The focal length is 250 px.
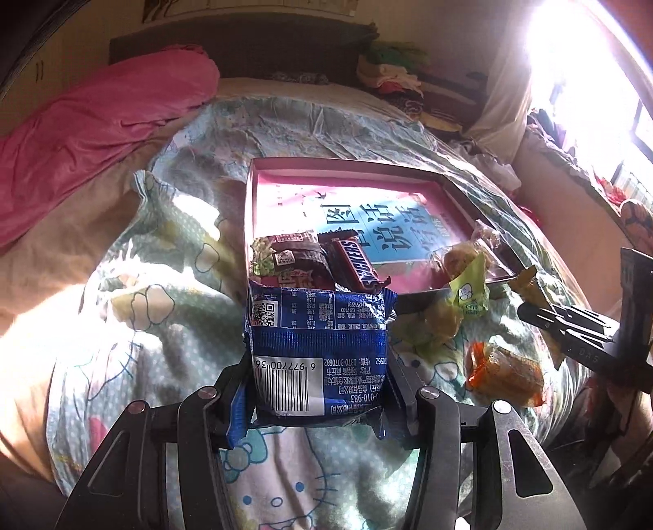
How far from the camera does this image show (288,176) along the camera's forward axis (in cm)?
31.2

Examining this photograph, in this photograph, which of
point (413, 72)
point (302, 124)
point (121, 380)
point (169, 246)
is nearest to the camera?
point (121, 380)

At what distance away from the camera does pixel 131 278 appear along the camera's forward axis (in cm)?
17.1

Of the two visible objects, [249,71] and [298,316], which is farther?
[249,71]

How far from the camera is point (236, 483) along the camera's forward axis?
10.5 centimetres

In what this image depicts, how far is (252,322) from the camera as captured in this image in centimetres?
8.9

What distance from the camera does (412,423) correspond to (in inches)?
2.56

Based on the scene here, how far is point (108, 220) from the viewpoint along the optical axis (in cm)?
22.1

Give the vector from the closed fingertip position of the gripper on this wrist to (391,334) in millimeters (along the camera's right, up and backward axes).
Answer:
(56, -8, -60)

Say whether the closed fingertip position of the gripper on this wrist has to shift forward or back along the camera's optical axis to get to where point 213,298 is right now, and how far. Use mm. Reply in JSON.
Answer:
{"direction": "forward", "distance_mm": 27}

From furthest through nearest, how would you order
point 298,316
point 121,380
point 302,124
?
point 302,124
point 121,380
point 298,316

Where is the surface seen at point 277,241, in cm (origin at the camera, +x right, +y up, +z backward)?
(-3.5, 3.0, -19.6)

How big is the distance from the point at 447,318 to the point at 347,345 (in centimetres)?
12.0

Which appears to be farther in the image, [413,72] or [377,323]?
[413,72]

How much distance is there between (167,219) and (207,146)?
0.240 metres

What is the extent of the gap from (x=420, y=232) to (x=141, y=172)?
335 mm

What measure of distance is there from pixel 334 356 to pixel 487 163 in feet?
5.099

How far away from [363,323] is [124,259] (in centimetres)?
23.1

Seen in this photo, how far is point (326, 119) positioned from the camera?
1.654ft

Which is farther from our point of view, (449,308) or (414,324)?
(414,324)

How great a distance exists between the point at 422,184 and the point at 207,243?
1.060 ft

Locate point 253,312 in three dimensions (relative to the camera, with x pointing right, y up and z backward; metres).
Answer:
(-0.025, -0.012, -0.091)

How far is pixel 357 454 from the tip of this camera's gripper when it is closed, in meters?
0.080

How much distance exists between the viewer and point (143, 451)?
4.4 cm

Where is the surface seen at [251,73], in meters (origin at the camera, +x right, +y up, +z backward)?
(-0.499, 1.472, -1.295)

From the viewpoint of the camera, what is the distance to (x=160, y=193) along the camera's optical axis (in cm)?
20.9

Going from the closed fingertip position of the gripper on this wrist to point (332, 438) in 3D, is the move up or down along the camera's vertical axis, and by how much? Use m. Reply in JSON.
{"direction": "down", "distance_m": 0.065}
